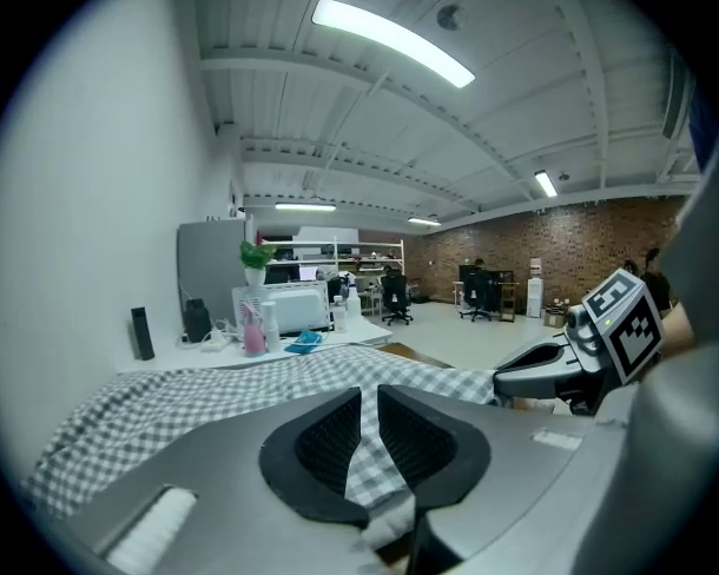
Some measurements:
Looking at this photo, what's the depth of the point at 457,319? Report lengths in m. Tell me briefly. Somewhere near 3.50 m.
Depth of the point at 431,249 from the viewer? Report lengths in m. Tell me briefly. Approximately 5.58 m.
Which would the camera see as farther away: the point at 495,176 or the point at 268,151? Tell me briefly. That would be the point at 495,176.
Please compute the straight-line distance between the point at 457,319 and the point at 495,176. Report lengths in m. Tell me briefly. They're about 3.03 m apart.
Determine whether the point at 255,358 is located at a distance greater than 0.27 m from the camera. yep
